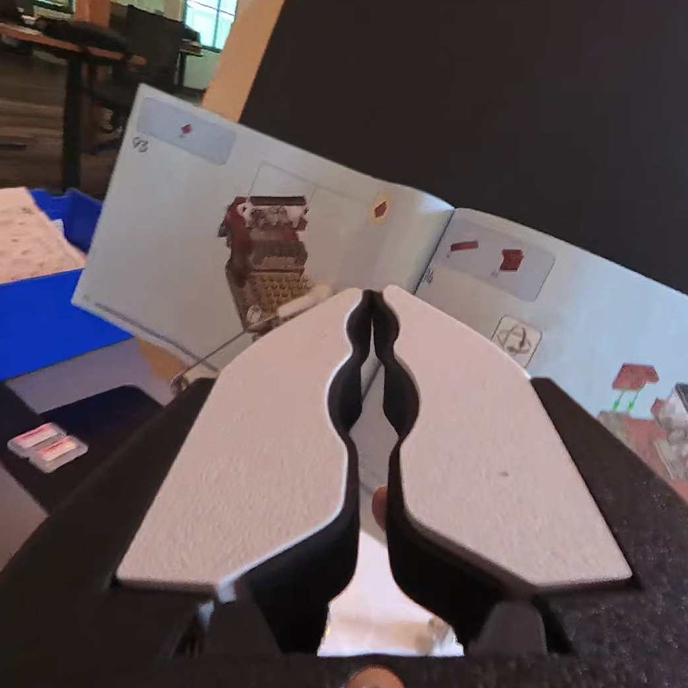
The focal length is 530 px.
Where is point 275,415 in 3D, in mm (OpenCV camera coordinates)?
(-11, 12, 89)

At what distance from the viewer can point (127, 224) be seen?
29.7cm

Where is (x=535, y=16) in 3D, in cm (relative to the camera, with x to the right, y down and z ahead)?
(8.1, -13.8, 21.5)

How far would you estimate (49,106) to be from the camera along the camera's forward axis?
4757 millimetres

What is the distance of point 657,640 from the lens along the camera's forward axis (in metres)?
0.057

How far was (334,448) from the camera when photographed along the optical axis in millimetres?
82

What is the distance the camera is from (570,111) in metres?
0.208

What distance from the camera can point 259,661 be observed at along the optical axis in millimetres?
54

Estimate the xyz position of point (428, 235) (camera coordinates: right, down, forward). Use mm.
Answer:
(37, -47, 226)

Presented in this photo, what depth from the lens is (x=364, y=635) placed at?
348mm

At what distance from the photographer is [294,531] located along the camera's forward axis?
70 mm

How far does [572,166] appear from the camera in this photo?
208mm
